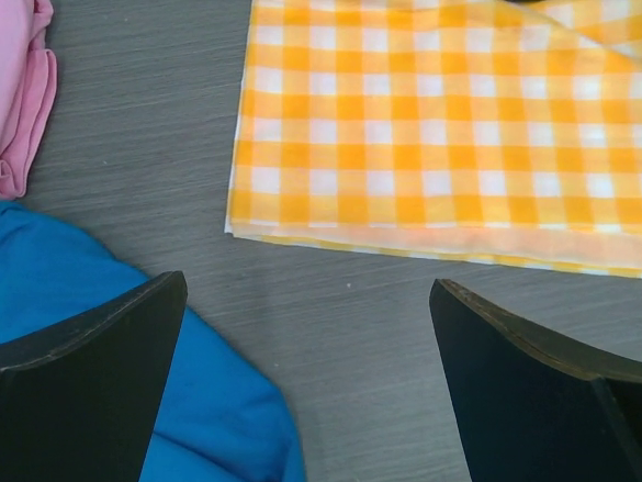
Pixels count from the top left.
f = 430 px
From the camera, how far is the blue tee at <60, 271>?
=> 33.8 cm
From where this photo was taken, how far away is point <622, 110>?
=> 42.1 cm
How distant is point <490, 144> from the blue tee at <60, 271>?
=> 39.2 cm
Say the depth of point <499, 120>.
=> 41.3 cm
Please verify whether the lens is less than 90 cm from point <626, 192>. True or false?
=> True
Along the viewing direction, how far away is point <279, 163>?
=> 39.1 cm
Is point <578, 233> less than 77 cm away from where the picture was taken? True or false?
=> True
